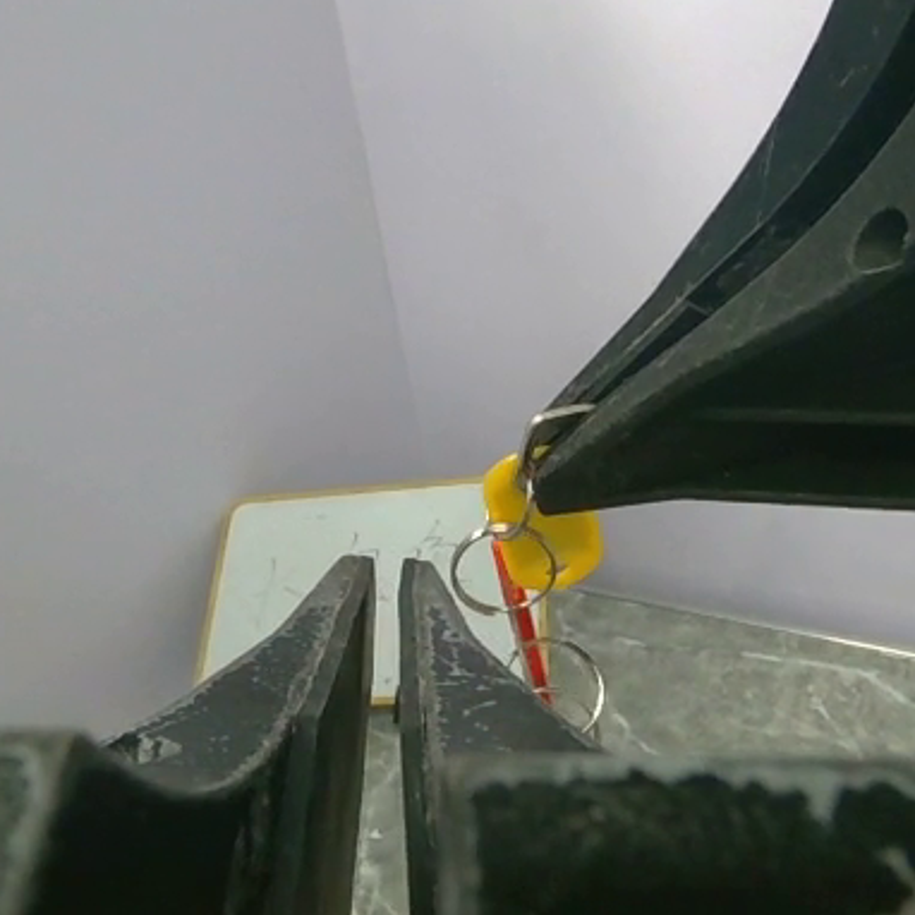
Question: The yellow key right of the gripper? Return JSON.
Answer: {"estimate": true}

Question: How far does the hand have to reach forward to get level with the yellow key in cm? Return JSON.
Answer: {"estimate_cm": 3.7}

